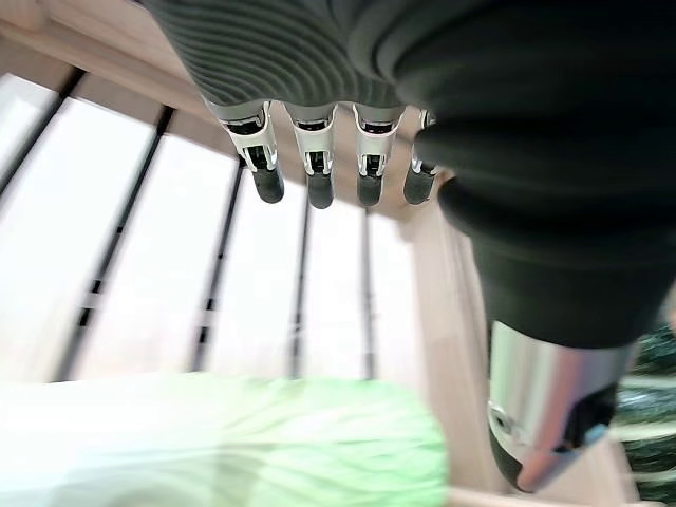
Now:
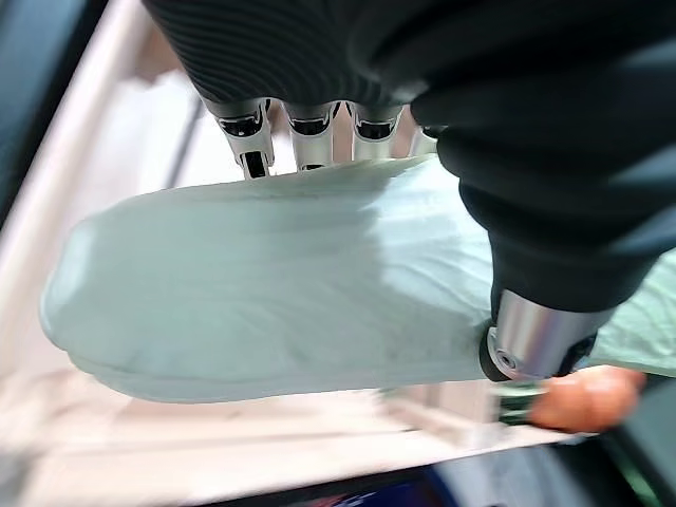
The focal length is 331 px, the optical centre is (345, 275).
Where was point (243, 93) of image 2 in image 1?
on the gripper
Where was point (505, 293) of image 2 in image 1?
on the gripper
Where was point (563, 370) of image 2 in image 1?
on the gripper
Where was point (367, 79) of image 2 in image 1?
on the gripper
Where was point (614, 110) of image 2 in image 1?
on the gripper
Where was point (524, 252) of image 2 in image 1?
on the gripper
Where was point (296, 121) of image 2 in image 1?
on the gripper
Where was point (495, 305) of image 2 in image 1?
on the gripper
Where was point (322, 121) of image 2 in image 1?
on the gripper
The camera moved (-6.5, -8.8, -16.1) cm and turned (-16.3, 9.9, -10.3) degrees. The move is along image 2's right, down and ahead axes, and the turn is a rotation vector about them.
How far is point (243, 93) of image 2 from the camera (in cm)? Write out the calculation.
Same point in image 1: it moves with the camera, so can't triangulate
Depth ~ 8.5 cm
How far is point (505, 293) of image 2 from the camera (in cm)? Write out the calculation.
Same point in image 1: it moves with the camera, so can't triangulate
Depth ~ 7.5 cm
